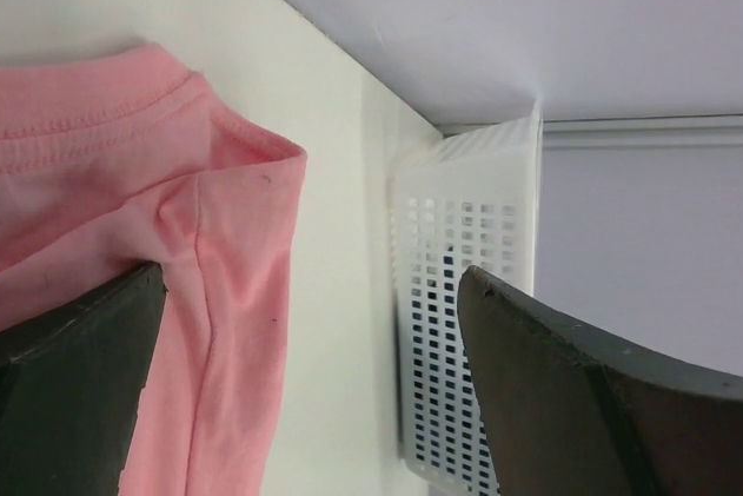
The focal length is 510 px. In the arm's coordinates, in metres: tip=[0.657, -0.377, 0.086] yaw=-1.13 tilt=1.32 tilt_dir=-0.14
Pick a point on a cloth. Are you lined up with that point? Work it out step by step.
Cloth: pixel (0, 183)
Spot straight below the gripper: (210, 276)
Offset right in the picture: about -0.064 m
Offset up in the picture: about 0.022 m
Picture right, in the arm's axes = (cos(yaw), sin(yaw)) = (cos(-1.13), sin(-1.13)) = (0.427, -0.904)
Picture up, in the arm's axes = (-sin(yaw), cos(yaw)) = (0.904, 0.427)
Move = offset right * picture right + offset up * picture up = -0.064 * (0.427, -0.904) + 0.022 * (0.904, 0.427) = (-0.007, 0.067) m
Target = tip + move = (0.657, -0.377) + (-0.007, 0.067) = (0.650, -0.310) m
Distance to move = sqrt((-0.007)^2 + 0.067^2) = 0.067 m
Lined up (within 0.02 m)? 0.067 >= 0.02, so no
